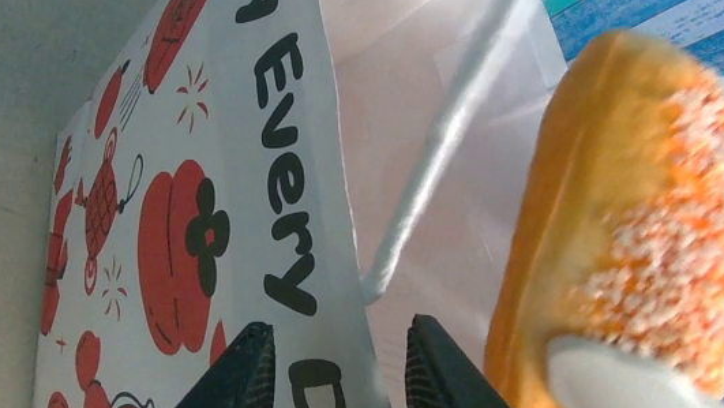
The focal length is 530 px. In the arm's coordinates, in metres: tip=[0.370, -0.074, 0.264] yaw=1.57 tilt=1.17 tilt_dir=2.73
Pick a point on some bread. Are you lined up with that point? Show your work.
Bread: at (642, 249)
Where the gripper would land, going straight down: (341, 345)
Gap right in the picture ≈ 0.042 m
Gap up in the picture ≈ 0.017 m
Picture right, in the arm's axes = (cos(yaw), sin(yaw)) = (cos(1.57), sin(1.57)) = (0.001, 1.000)
Picture up, in the arm's axes = (-sin(yaw), cos(yaw)) = (-1.000, 0.001)
Move = gap right × picture right + gap up × picture up = 0.042 × (0.001, 1.000) + 0.017 × (-1.000, 0.001) = (-0.017, 0.042) m
Target = tip + move = (0.370, -0.074) + (-0.017, 0.042) = (0.353, -0.032) m
Distance to move = √((-0.017)² + 0.042²) = 0.045 m
Lined up (within 0.02 m)? 0.045 ≥ 0.02, so no
